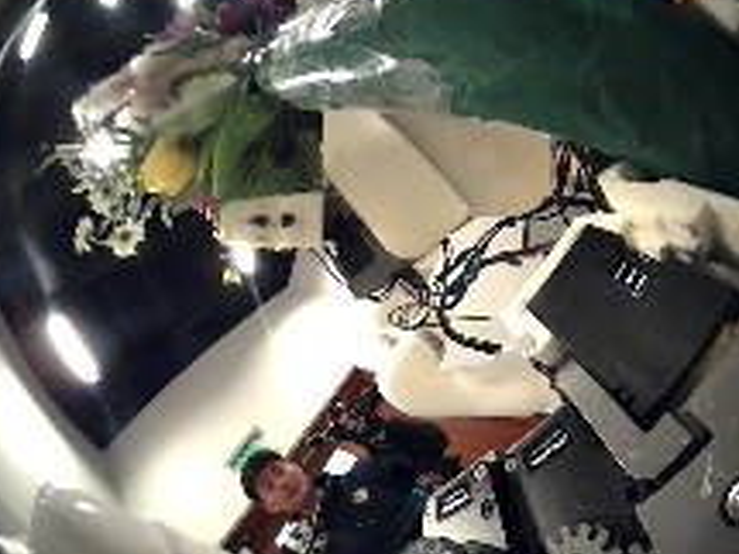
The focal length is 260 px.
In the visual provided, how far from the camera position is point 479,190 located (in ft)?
0.37

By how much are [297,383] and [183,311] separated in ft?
4.98

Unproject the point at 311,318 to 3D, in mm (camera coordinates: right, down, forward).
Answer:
(-603, 413, 2640)

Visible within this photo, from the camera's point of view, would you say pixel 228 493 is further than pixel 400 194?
Yes

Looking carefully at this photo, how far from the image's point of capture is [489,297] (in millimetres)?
2052

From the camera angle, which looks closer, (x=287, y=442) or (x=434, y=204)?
(x=434, y=204)

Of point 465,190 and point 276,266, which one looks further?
point 276,266

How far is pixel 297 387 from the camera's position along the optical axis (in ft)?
6.42

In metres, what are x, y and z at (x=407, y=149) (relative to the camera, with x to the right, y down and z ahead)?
(0.016, -0.060, 0.115)

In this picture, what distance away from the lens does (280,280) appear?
3.47m

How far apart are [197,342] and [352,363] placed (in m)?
1.79

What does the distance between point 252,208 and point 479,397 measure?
402 millimetres

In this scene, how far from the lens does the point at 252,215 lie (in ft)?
0.45

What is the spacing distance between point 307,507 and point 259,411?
1333mm

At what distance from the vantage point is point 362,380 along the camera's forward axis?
2030 mm

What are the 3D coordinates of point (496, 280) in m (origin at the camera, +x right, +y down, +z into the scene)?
(1.110, 0.017, 2.123)

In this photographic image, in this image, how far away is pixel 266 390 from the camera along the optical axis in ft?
6.34

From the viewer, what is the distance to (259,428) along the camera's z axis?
5.235 ft

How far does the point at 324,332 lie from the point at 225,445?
1.31m

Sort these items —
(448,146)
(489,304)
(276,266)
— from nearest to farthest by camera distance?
1. (448,146)
2. (489,304)
3. (276,266)

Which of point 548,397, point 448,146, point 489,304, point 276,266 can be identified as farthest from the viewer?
point 276,266

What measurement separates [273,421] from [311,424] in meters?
0.37

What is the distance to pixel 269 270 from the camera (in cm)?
333.9
